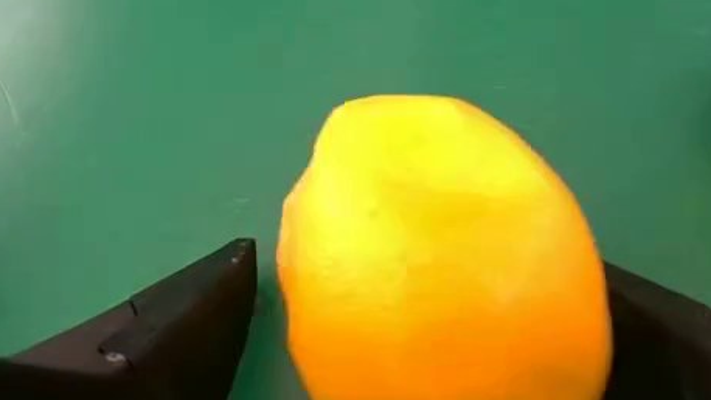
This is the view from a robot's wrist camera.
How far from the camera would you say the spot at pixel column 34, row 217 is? About 0.123 m
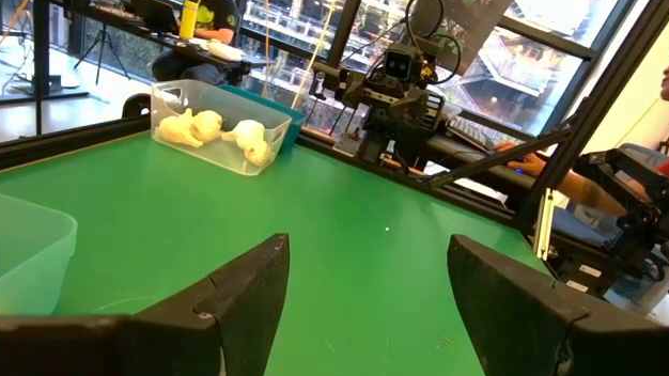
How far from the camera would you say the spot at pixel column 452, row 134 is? About 1.098 m
